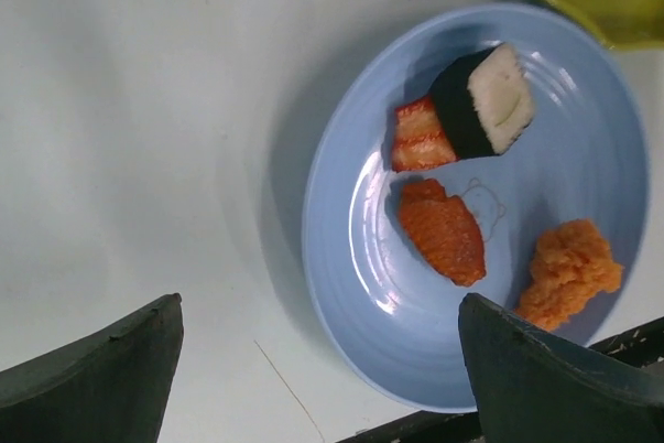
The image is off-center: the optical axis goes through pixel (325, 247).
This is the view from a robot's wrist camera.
Output the position of the sushi roll minus the position of the fingertips, along camera axes x right, y down, z forward, in centimetres. Answer: (6.9, -8.5, 5.5)
hey, could you tell me where the orange nugget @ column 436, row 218 is compared to the gripper's fingertips? i'd like x, y, z in centimetres, with the camera's axes being x right, y down, z forward. Answer: (5.5, -3.3, 7.9)
